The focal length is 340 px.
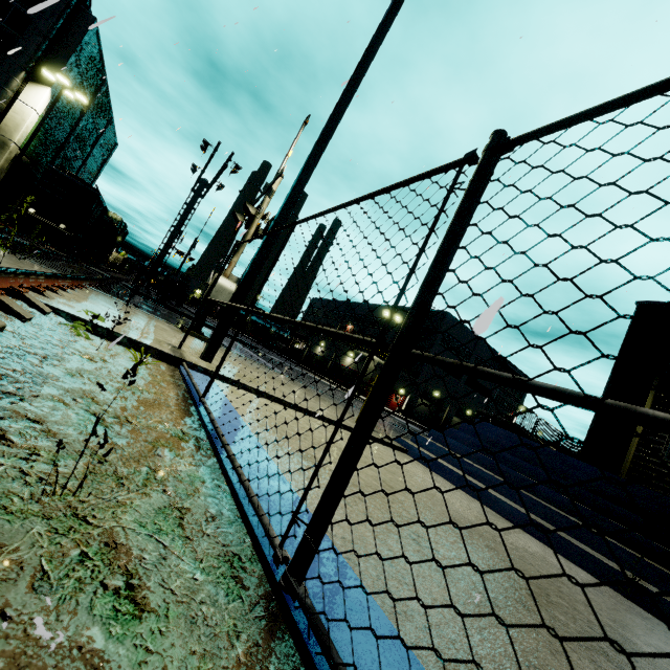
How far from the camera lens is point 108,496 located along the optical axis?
1413 millimetres

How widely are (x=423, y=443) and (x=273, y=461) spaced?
18.8 ft

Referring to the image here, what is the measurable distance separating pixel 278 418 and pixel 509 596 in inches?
117

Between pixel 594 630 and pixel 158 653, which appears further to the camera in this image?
pixel 594 630

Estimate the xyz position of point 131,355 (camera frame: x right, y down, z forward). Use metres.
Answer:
(-2.50, 0.25, 4.11)

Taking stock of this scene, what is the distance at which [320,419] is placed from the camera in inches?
237

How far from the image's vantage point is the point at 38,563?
0.98 meters

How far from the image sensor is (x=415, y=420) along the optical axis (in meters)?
44.9

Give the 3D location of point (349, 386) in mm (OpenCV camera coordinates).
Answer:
(1709, 6265, 40500)

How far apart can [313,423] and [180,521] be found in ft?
12.9

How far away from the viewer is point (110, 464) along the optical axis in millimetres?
1650

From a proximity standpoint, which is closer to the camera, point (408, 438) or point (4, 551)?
point (4, 551)

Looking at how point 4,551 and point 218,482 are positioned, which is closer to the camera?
point 4,551

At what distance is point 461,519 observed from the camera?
151 inches

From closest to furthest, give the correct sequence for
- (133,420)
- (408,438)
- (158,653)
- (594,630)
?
(158,653)
(133,420)
(594,630)
(408,438)

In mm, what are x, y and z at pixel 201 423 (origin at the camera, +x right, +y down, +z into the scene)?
(-1150, 762, 2887)

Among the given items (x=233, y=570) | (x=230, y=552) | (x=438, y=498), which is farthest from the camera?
(x=438, y=498)

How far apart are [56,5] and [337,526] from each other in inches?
1288

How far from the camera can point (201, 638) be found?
1003 millimetres

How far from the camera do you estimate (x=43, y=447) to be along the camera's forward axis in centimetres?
153

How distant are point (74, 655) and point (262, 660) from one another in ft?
1.68

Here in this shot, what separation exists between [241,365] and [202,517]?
616cm

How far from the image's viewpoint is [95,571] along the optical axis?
105 cm
